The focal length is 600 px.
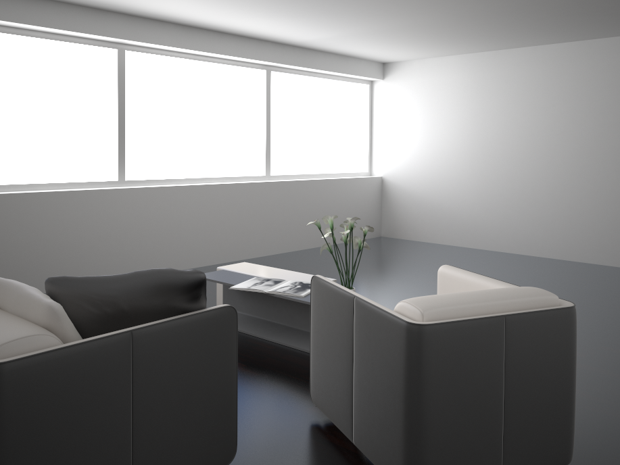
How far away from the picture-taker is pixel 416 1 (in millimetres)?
4827

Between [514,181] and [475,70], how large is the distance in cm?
149

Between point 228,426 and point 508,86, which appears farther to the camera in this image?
point 508,86

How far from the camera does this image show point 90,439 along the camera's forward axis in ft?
6.20

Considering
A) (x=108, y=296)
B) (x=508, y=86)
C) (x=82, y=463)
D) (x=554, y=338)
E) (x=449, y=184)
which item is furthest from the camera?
(x=449, y=184)

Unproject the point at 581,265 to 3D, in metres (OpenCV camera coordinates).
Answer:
(3.00, 0.35, 6.64)

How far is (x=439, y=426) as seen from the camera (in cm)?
211

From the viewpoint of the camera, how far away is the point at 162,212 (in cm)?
594

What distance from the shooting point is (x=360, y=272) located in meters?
6.15

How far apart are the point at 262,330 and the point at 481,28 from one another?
3833mm

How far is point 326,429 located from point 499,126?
5502 mm

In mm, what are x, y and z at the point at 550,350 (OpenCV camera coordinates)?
(891, 433, 2270)

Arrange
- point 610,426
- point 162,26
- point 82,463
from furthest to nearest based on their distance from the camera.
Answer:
point 162,26
point 610,426
point 82,463

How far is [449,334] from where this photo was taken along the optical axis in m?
2.09

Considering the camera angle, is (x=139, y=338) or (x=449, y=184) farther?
(x=449, y=184)

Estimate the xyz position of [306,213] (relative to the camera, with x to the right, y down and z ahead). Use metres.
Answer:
(-0.04, -0.25, 7.48)

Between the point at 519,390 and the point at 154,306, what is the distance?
4.42 ft

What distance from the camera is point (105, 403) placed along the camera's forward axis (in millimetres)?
1914

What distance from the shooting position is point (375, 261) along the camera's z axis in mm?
6734

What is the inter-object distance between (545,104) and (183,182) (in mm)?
4253

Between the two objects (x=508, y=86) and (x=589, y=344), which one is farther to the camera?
(x=508, y=86)

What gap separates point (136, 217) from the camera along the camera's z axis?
5.73 m

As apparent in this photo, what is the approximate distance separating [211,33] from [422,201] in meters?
3.68
